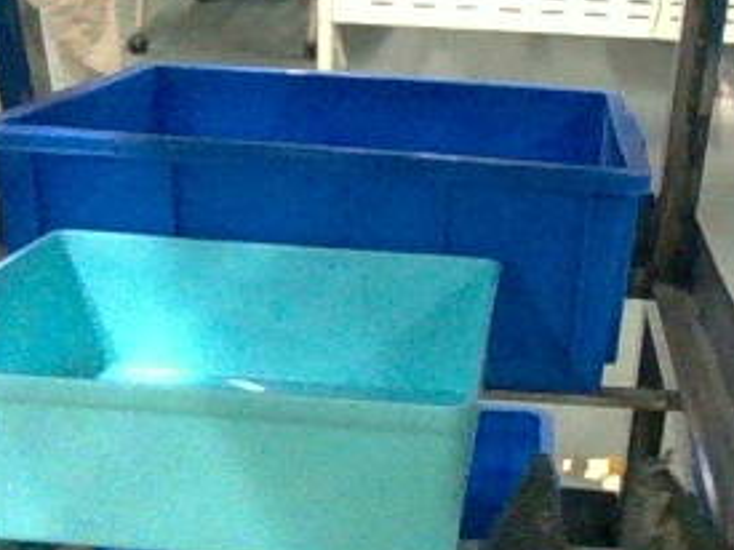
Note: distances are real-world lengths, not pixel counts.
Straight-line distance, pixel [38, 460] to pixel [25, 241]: 10.7 inches.
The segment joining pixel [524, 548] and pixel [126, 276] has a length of 28.8 inches.
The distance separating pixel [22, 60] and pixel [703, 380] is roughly 27.7 inches.
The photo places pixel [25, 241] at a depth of 32.2 inches.
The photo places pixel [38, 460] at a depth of 23.1 inches.
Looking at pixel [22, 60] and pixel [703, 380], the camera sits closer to pixel [703, 380].
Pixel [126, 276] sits 31.3 inches from the camera.
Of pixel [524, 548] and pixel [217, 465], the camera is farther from pixel [217, 465].
